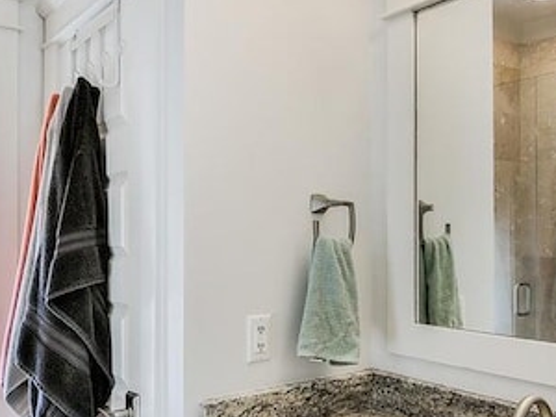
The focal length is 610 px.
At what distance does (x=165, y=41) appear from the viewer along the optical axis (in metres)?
1.57

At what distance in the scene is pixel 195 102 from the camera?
150cm

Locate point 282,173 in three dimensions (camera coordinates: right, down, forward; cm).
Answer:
(1, -10, 166)

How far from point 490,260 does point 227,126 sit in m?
0.76

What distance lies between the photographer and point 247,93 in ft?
5.22

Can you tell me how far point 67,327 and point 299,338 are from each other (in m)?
0.66

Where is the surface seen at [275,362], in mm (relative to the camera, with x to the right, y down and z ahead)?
(-7, 413, 1635)

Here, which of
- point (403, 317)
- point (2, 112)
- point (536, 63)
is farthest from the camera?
point (2, 112)

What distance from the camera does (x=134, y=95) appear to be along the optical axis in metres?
1.77

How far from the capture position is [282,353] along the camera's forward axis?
5.41 feet

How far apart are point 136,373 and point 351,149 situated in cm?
90

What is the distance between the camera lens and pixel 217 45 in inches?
60.6

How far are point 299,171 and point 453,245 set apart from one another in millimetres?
471

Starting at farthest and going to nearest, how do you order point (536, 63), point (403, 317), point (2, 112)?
point (2, 112), point (403, 317), point (536, 63)

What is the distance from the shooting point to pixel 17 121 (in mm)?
2294

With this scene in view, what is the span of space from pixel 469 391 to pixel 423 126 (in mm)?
737

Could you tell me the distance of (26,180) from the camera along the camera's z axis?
2.31 m

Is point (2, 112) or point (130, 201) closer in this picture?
point (130, 201)

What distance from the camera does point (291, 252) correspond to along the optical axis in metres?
1.67

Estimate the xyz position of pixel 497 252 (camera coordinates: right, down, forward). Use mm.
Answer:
(566, 114, 1557)

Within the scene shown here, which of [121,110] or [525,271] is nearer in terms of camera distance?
[525,271]

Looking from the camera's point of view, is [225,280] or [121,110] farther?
[121,110]

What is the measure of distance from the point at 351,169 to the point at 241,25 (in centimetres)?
53
